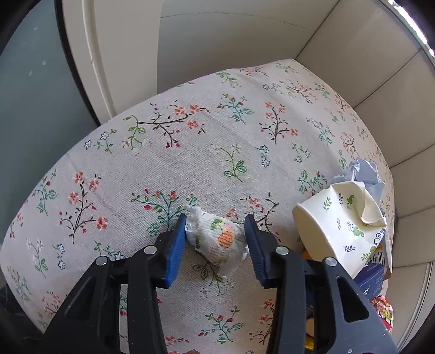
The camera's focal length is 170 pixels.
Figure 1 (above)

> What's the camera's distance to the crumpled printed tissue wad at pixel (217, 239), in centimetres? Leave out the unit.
10
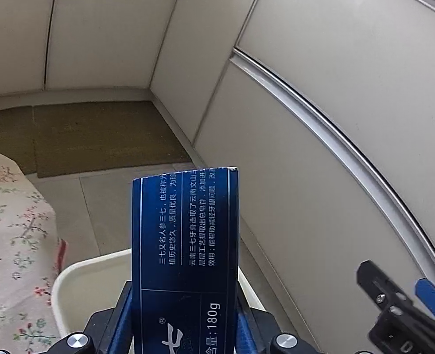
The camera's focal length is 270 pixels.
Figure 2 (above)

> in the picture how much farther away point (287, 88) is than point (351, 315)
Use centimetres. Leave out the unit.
10
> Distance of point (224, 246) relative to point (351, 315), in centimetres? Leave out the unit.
47
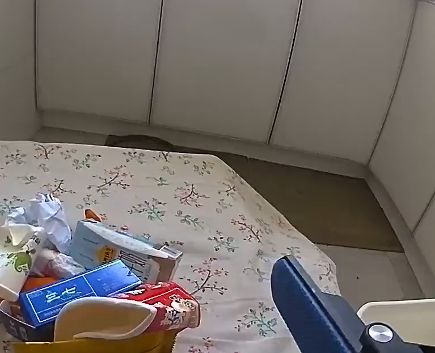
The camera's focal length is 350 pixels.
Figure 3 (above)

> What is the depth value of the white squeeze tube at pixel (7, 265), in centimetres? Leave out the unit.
27
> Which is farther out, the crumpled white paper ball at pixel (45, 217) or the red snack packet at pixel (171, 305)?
crumpled white paper ball
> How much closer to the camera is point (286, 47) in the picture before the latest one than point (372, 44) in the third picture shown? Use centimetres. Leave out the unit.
48
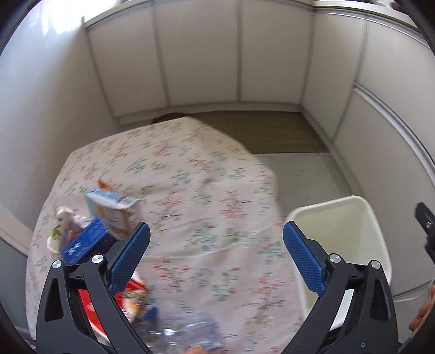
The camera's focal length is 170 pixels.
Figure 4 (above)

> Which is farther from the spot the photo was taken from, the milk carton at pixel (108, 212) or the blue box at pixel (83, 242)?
milk carton
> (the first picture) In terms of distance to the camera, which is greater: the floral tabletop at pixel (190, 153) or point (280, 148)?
point (280, 148)
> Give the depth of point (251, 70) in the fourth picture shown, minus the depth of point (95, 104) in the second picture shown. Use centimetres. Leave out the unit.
-21
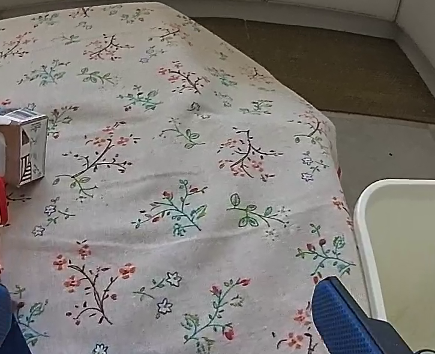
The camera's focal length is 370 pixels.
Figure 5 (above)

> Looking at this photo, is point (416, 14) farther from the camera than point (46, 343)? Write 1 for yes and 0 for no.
1
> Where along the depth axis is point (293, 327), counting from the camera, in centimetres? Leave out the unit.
20
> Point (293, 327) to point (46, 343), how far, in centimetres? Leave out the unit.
15
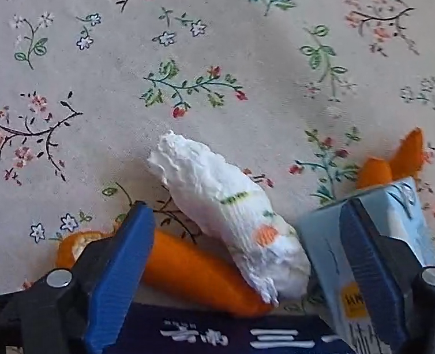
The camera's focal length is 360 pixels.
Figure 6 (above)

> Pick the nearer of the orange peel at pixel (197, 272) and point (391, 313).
point (391, 313)
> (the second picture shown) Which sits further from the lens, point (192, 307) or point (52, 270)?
point (52, 270)
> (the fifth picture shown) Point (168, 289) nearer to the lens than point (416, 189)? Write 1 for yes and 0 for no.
1
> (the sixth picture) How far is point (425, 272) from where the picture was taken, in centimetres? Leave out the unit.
7
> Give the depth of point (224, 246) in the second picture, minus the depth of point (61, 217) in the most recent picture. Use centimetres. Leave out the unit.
-7
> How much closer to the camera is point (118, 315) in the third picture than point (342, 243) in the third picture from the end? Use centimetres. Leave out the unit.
9
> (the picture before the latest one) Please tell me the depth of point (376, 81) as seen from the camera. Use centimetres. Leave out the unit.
86
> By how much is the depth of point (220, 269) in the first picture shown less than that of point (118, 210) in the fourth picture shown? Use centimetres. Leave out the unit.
11
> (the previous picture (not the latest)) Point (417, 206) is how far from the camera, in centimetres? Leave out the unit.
29
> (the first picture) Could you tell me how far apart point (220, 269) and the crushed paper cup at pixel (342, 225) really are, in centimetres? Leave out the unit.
10
